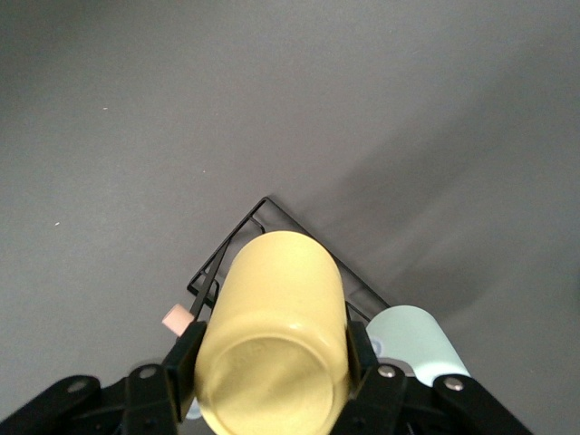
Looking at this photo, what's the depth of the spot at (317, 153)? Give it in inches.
14.1
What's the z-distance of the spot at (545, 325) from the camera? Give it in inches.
16.4
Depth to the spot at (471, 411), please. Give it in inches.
3.6
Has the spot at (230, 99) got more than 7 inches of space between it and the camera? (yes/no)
yes
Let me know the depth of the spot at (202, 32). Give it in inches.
12.9
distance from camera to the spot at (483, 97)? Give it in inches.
14.0
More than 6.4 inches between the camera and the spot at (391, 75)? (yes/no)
yes
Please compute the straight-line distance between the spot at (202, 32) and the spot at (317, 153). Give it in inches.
6.2
